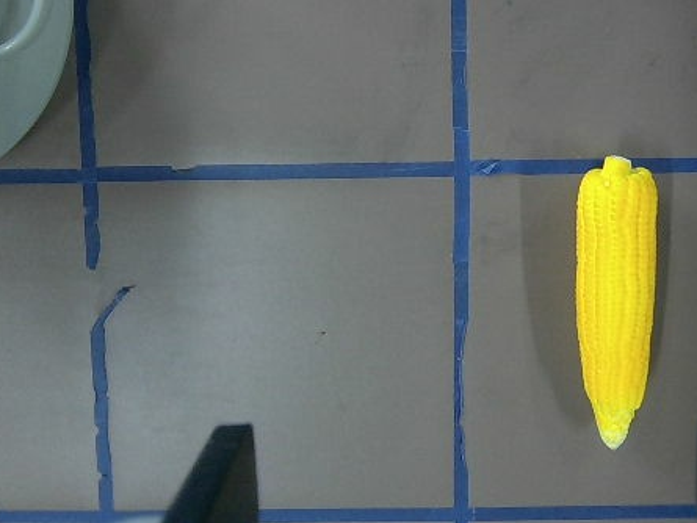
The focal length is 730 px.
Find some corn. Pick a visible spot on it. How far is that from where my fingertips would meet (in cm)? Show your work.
Where the fingertips would meet: at (472, 438), depth ≈ 16.0 cm
Corn: at (614, 227), depth ≈ 43.1 cm
Ahead = object depth − fingertip depth = 43.1 − 16.0 = 27.1 cm
Right of the fingertips ≈ 10.5 cm
Down from the fingertips ≈ -2.7 cm
Straight-line distance = √(ahead² + right² + down²) = √(27.1² + 10.5² + (-2.7)²) = 29.2 cm
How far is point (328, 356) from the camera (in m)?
0.488
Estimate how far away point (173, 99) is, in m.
0.472
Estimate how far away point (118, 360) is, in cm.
48.9
